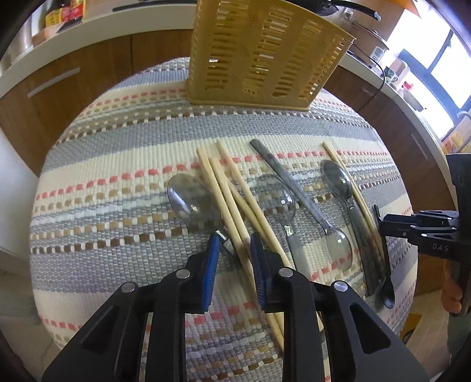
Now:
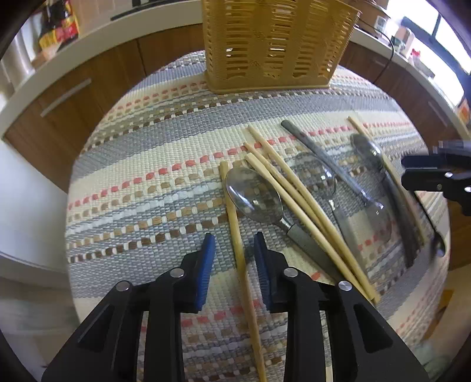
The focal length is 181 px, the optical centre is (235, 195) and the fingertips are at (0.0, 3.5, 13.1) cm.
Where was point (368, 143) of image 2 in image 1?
[339, 170]
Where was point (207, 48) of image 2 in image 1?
[191, 56]
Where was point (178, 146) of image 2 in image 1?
[145, 153]
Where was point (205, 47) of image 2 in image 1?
[191, 54]
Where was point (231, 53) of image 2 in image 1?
[214, 65]
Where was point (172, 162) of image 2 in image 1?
[136, 168]
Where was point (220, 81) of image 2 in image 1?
[197, 91]
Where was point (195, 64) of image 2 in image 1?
[180, 70]
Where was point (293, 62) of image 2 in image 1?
[275, 81]
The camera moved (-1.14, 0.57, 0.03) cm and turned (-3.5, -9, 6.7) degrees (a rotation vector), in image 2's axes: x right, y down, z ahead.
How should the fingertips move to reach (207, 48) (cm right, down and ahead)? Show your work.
Same point in image 1: (191, 56)
Lens distortion: too large to triangulate
Estimated depth ≈ 15.1 cm
Right of the camera ≈ -3.2 cm
Down from the camera ≈ -16.4 cm
Offset = (right, down, depth) − fingertips = (-3.2, -16.4, 15.1) − (0.0, 3.5, 13.1) = (-3.2, -19.9, 2.0) cm
Between the fingers? no
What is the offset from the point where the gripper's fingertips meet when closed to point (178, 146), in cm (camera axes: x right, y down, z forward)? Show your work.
Same point in image 1: (145, 153)
Lens distortion: too large to triangulate
Estimated depth ≈ 15.8 cm
Right of the camera ≈ -5.3 cm
Down from the camera ≈ -4.6 cm
Offset = (right, down, depth) − fingertips = (-5.3, -4.6, 15.8) − (0.0, 3.5, 13.1) = (-5.3, -8.1, 2.7) cm
Between the fingers? no
